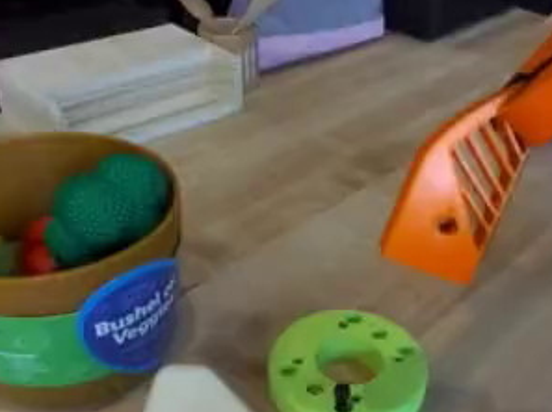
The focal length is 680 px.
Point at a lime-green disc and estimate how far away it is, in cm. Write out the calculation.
Position in the image: (359, 411)
Endpoints: (268, 376), (426, 376)
Size in pixels = 426 - 268 = 158 px
Physical size ~ 8.8 cm
Depth = focal length * physical size / size in pixels = 680 * 8.8 / 158 = 37.9 cm
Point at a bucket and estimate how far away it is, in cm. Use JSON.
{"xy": [8, 318], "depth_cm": 31.1}
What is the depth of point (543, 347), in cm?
42.7
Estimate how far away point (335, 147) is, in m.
0.620
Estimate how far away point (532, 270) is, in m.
0.491
